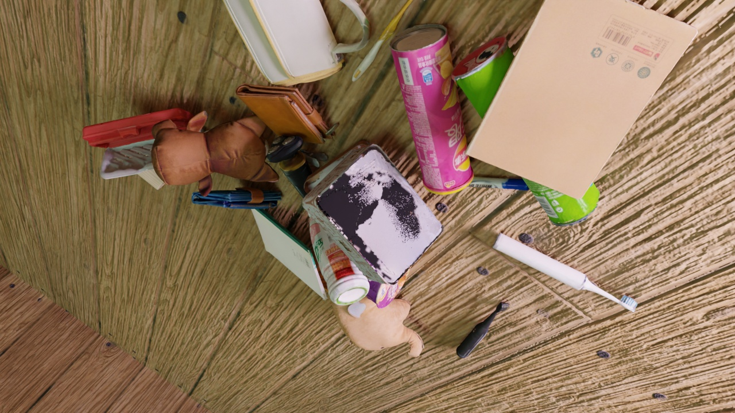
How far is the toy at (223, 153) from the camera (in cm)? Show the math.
Opposite edges: (151, 153), (266, 153)
Physical size across the view ≈ 19.3 cm
Size in the image = 266 - 151 = 115 px
Focal length ≈ 530 px
Depth = focal length * physical size / size in the image = 530 * 19.3 / 115 = 88.9 cm
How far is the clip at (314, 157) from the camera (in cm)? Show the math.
Opposite edges: (301, 152), (328, 156)
Physical size across the view ≈ 4.5 cm
Size in the image = sqrt((328 - 301)^2 + (156 - 152)^2) = 27 px
Depth = focal length * physical size / size in the image = 530 * 4.5 / 27 = 88.3 cm
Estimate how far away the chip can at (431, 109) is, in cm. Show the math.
Opposite edges: (416, 25), (447, 194)
Physical size across the view ≈ 21.8 cm
Size in the image = sqrt((447 - 416)^2 + (194 - 25)^2) = 172 px
Depth = focal length * physical size / size in the image = 530 * 21.8 / 172 = 67.2 cm
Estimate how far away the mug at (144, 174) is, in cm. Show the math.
Opposite edges: (136, 150), (156, 189)
Physical size across the view ≈ 9.0 cm
Size in the image = sqrt((156 - 136)^2 + (189 - 150)^2) = 44 px
Depth = focal length * physical size / size in the image = 530 * 9.0 / 44 = 108.4 cm
